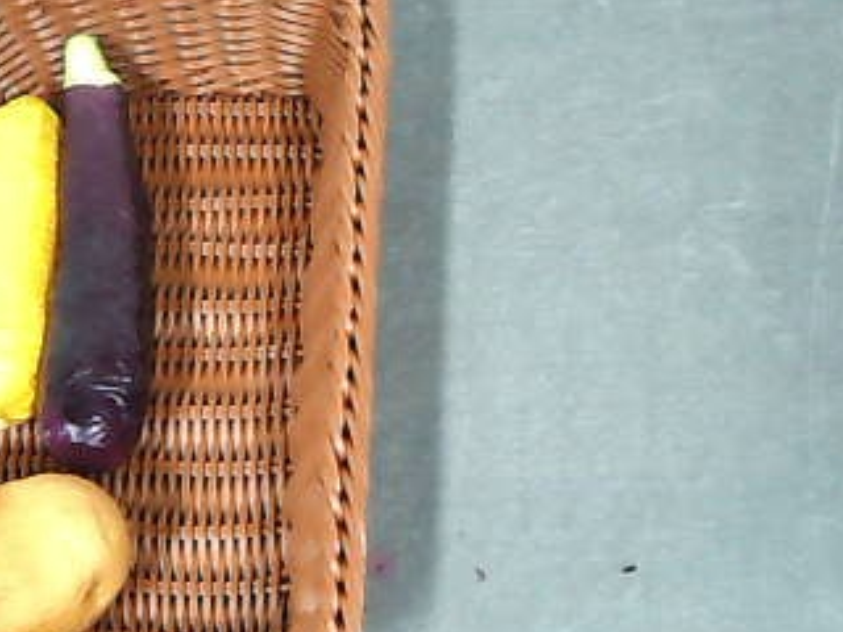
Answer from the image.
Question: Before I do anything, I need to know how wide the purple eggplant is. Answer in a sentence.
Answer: The width across the purple eggplant works out to 3.3 cm.

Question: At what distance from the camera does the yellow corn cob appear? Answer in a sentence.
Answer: The yellow corn cob is at a depth of 42.9 cm.

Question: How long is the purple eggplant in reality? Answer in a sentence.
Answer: End to end, the purple eggplant spans about 15.0 cm.

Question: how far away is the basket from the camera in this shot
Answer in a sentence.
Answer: The distance from the camera to the basket is 40.1 cm.

